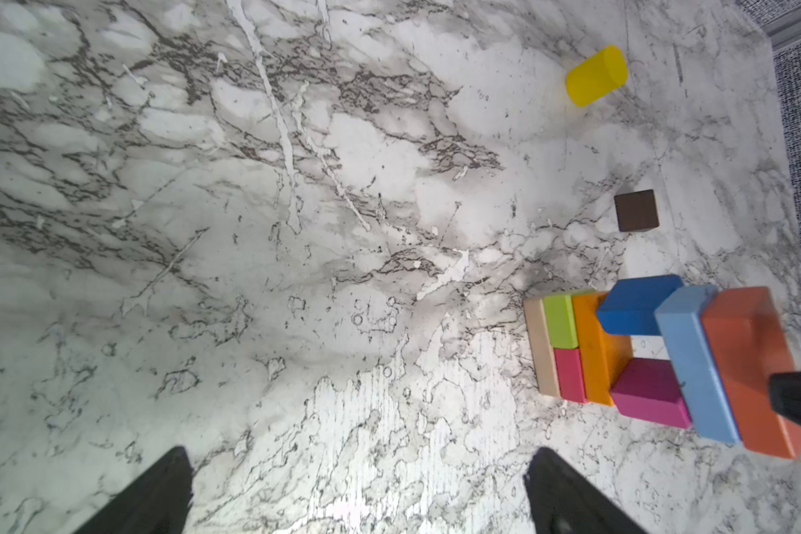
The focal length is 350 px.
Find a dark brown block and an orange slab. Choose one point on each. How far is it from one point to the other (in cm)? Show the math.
Dark brown block: at (635, 204), depth ≈ 28.6 cm
Orange slab: at (607, 350), depth ≈ 19.2 cm
Gap in the image plane ≈ 12.9 cm
Depth gap = 28.6 − 19.2 = 9.4 cm
Distance = √(gap in the image plane² + depth gap²) = √(12.9² + 9.4²) = 16.0 cm
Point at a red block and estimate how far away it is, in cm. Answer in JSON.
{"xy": [569, 357], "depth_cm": 20.7}
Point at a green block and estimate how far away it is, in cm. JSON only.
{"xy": [559, 311], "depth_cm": 20.9}
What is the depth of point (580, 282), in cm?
25.9
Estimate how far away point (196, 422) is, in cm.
14.3
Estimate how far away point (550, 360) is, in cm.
21.8
